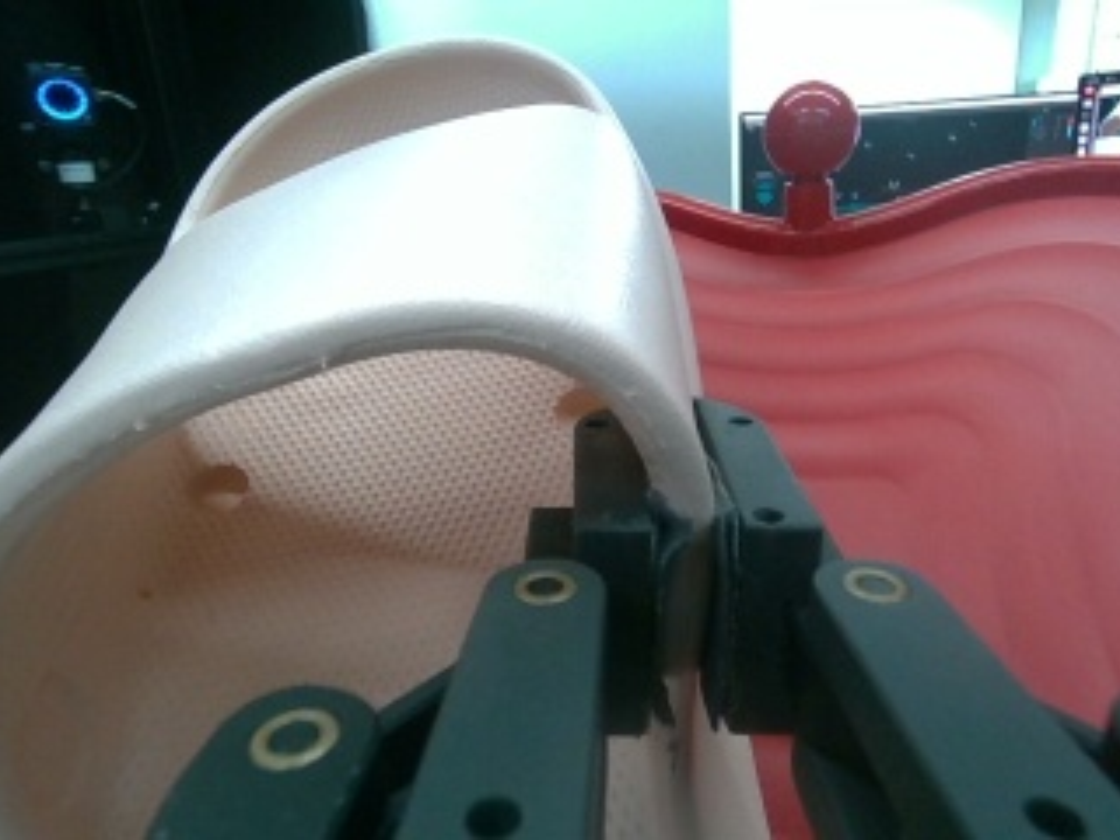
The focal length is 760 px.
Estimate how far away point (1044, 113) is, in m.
1.334
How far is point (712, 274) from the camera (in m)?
0.262
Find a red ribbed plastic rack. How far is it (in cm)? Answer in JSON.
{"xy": [1086, 460], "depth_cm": 18.6}
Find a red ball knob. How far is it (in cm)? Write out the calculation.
Pixel: (810, 131)
Endpoints: (812, 82), (812, 229)
Size in the image = 229 - 82 = 147 px
Real size ~ 4.6 cm
Depth = focal length * real size / size in the image = 760 * 4.6 / 147 = 23.8 cm
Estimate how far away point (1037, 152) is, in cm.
135.8
